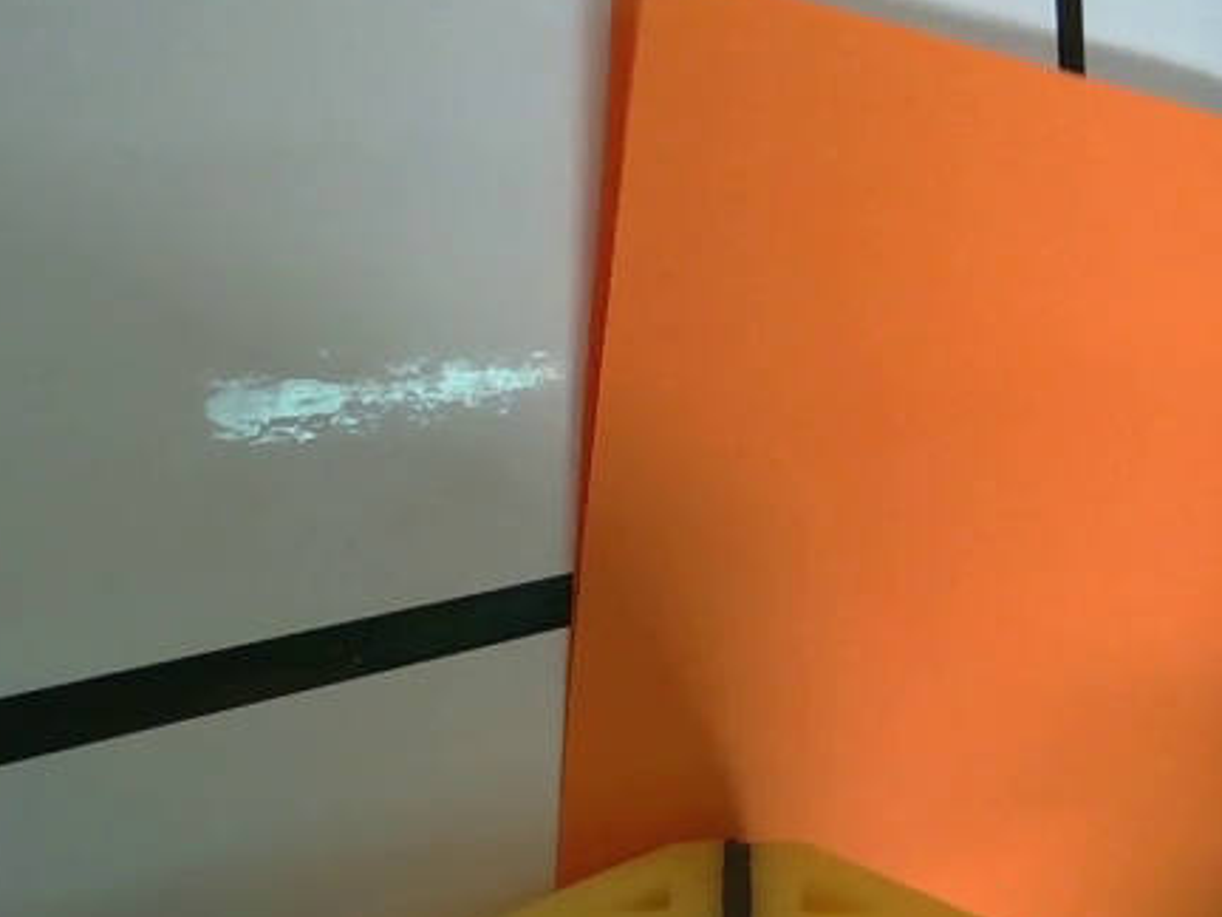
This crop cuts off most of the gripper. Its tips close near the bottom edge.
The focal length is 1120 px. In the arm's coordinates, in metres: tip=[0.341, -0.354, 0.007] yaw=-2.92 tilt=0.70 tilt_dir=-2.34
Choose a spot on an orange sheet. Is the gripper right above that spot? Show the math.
Orange sheet: pixel (980, 360)
Where the gripper would land: (723, 887)
Offset right in the image ≈ 0.028 m
Offset up in the image ≈ 0.045 m
Image right, in the arm's axes = (cos(yaw), sin(yaw)) = (cos(-2.92), sin(-2.92)) = (-0.976, -0.220)
Image up, in the arm's axes = (-sin(yaw), cos(yaw)) = (0.220, -0.976)
Move = offset right × image right + offset up × image up = 0.028 × (-0.976, -0.220) + 0.045 × (0.220, -0.976) = (-0.017, -0.050) m
New position = tip + move = (0.341, -0.354) + (-0.017, -0.050) = (0.324, -0.404) m
Length of the move = √((-0.017)² + (-0.050)²) = 0.053 m
Lined up (within 0.02 m)? 0.053 ≥ 0.02, so no
